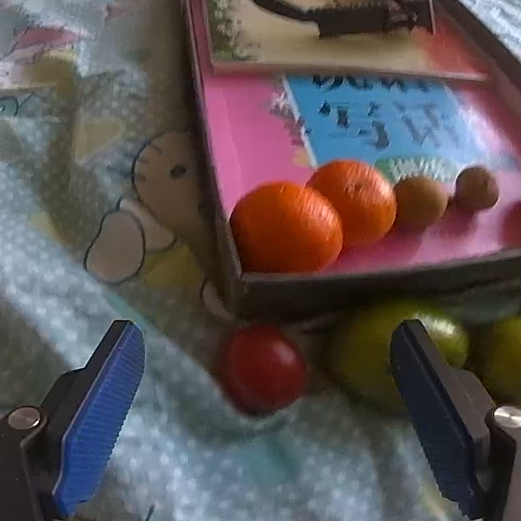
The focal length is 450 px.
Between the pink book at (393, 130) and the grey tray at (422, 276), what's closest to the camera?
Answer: the grey tray
